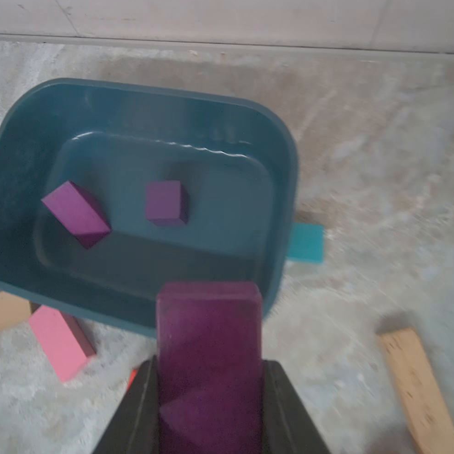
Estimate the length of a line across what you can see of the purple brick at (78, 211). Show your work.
True size ≈ 5.7 cm
Edge pixels: (57, 187), (101, 237)
Size in the image = √((101 − 57)² + (237 − 187)²) = 67 px
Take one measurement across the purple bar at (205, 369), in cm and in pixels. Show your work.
True size ≈ 2.6 cm
Edge pixels: (158, 370), (262, 369)
Size in the image = √((262 − 158)² + (370 − 369)²) = 104 px
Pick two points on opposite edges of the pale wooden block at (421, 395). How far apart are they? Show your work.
True size ≈ 2.6 cm
Edge pixels: (402, 403), (439, 389)
Size in the image = √((439 − 402)² + (403 − 389)²) = 40 px
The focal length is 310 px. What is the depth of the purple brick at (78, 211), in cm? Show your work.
Distance from the camera = focal length × true size ÷ size in the image = 310 × 5.7 ÷ 67 = 26.4 cm
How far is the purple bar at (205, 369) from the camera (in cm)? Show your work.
Distance from the camera = focal length × true size ÷ size in the image = 310 × 2.6 ÷ 104 = 7.8 cm
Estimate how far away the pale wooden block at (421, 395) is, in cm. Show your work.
Distance from the camera = focal length × true size ÷ size in the image = 310 × 2.6 ÷ 40 = 20.1 cm
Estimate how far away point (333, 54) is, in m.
0.298
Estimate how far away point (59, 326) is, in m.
0.263
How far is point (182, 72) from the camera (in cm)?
32.4
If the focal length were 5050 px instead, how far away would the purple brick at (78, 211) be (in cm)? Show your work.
Distance from the camera = focal length × true size ÷ size in the image = 5050 × 5.7 ÷ 67 = 429.6 cm
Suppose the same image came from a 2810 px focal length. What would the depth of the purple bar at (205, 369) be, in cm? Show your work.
Distance from the camera = focal length × true size ÷ size in the image = 2810 × 2.6 ÷ 104 = 70.2 cm
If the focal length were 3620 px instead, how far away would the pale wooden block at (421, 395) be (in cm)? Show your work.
Distance from the camera = focal length × true size ÷ size in the image = 3620 × 2.6 ÷ 40 = 235.3 cm
